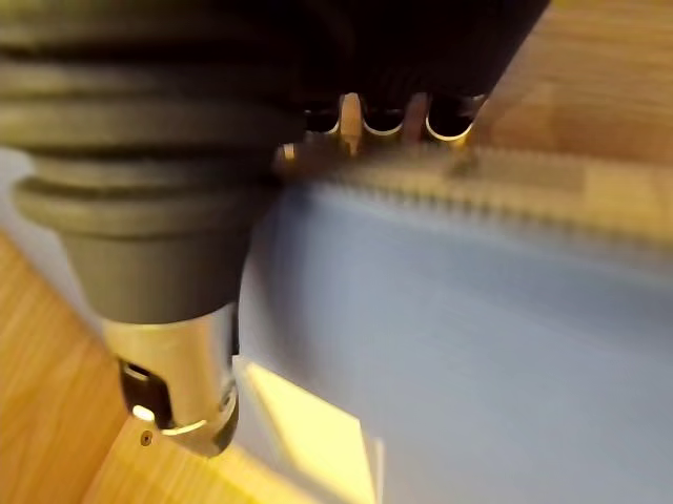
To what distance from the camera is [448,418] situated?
0.334 ft

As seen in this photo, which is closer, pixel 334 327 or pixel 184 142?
pixel 184 142

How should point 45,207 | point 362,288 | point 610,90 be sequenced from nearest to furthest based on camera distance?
point 45,207 < point 362,288 < point 610,90

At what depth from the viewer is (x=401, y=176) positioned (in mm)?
72

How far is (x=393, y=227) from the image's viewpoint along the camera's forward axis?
0.278ft

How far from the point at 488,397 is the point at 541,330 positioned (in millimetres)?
26

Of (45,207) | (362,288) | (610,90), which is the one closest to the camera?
(45,207)

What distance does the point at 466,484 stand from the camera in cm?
12.6

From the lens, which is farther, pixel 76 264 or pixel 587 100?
pixel 587 100

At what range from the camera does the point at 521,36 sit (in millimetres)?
70

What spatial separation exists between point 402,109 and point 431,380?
8.0 centimetres

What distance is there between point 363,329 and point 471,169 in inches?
2.34

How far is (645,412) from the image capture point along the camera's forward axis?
0.071 metres

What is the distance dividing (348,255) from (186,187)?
49mm

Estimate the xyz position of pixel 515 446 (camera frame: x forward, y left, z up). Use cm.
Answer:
(9.5, -5.7, -5.5)

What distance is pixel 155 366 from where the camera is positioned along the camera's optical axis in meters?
0.073

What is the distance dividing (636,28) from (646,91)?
2.3 cm

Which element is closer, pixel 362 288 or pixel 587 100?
pixel 362 288

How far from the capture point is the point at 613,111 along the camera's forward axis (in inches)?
4.78

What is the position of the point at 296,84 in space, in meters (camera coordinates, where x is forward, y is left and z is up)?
(0.068, 0.007, 0.039)

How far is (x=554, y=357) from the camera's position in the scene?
0.251 feet

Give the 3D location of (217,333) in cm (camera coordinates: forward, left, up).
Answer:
(7.5, 2.7, -1.6)
